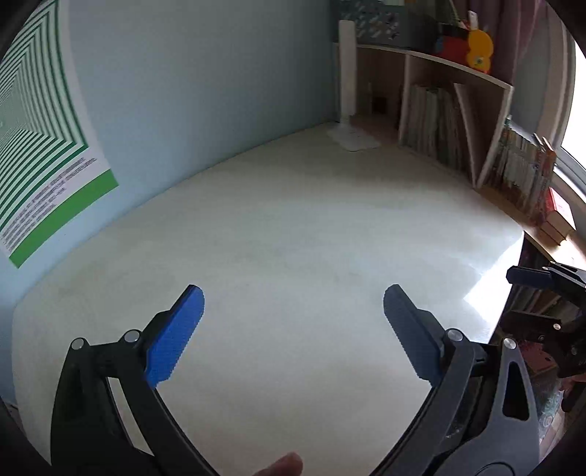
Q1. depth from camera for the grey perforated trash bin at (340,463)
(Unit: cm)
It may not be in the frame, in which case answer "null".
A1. null

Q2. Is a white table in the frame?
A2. yes

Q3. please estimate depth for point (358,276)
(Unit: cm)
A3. 31

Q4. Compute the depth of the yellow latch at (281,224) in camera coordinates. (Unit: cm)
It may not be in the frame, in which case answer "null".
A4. null

